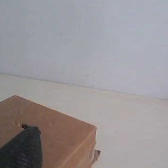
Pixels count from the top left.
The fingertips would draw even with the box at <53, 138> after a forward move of 0.22 metres.
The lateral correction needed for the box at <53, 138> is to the left.
